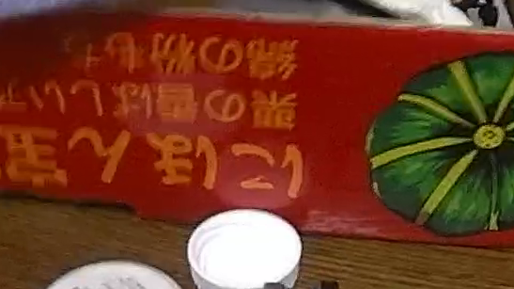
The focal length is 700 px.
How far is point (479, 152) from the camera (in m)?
0.177
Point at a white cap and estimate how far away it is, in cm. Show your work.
Pixel: (241, 252)
Endpoints: (188, 258), (300, 258)
Apparent span = 300 - 188 = 112 px
Real span ~ 2.9 cm
Distance from the camera = focal length * real span / apparent span = 700 * 2.9 / 112 = 18.1 cm
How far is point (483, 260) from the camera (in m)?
0.195
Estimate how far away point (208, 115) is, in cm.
17.8
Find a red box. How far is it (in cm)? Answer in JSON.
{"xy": [372, 129], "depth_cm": 17.6}
